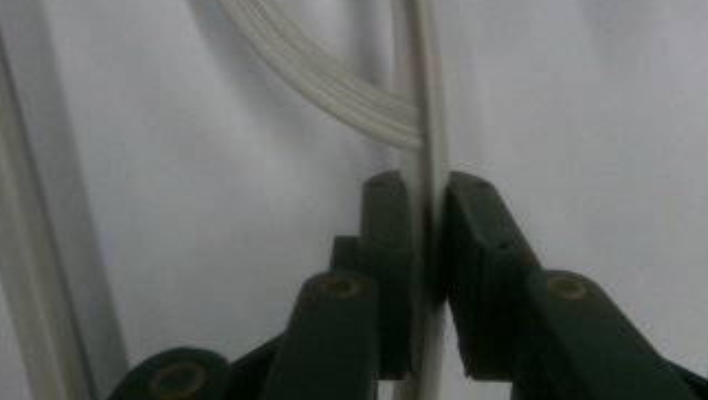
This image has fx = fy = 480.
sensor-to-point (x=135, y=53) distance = 114 mm
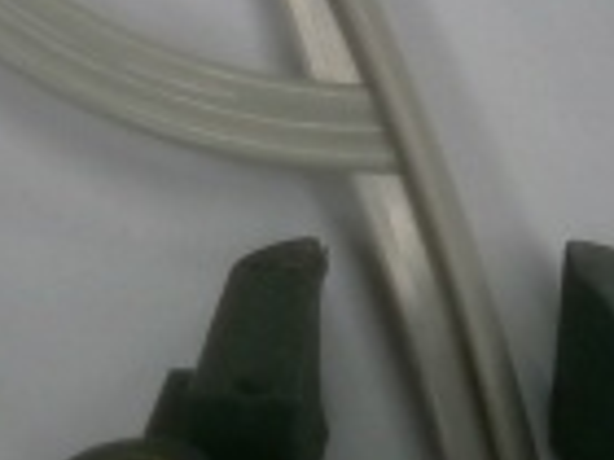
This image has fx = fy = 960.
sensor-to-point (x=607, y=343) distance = 77 mm
